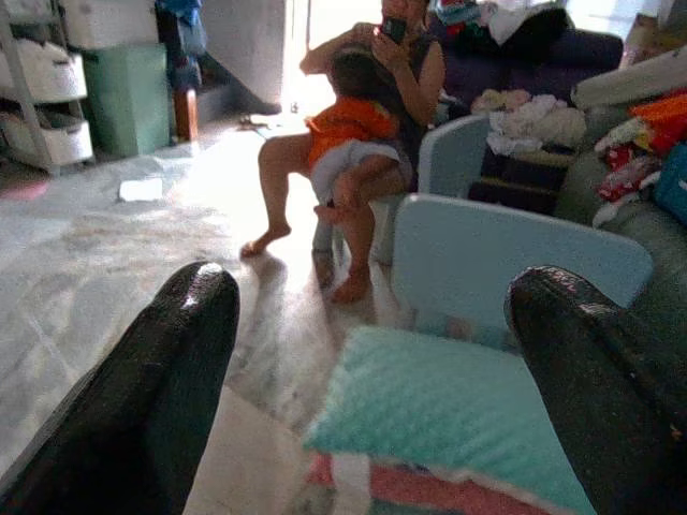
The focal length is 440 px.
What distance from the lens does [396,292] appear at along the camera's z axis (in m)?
0.739

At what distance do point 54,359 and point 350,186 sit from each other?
909 mm

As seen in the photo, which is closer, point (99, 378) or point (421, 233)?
point (99, 378)

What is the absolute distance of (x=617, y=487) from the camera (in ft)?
0.229

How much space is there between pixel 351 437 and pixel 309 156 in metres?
1.023

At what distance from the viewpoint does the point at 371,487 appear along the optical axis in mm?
595

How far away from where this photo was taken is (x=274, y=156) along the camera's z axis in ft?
4.637

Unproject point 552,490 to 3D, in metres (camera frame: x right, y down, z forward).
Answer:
(0.240, 0.278, 0.515)

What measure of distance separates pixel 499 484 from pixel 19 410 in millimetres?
1058

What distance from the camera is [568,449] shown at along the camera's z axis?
0.273ft

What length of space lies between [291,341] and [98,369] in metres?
1.260

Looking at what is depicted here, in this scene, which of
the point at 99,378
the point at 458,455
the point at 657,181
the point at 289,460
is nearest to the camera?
the point at 99,378

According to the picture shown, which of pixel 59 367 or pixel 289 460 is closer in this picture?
pixel 289 460

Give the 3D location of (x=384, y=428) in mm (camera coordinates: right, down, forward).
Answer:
(47, 224, 565)

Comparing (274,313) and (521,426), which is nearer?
(521,426)

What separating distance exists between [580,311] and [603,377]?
0.49 inches

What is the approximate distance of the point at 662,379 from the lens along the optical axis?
0.200 feet

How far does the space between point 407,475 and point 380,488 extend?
0.144 feet

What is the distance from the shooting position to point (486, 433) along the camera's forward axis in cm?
54.9

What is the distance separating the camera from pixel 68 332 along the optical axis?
1.233 metres

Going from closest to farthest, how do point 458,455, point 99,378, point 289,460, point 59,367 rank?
1. point 99,378
2. point 458,455
3. point 289,460
4. point 59,367

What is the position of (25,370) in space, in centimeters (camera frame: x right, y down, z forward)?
(-81.7, 29.2, 110.7)

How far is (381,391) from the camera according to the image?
59.6 cm
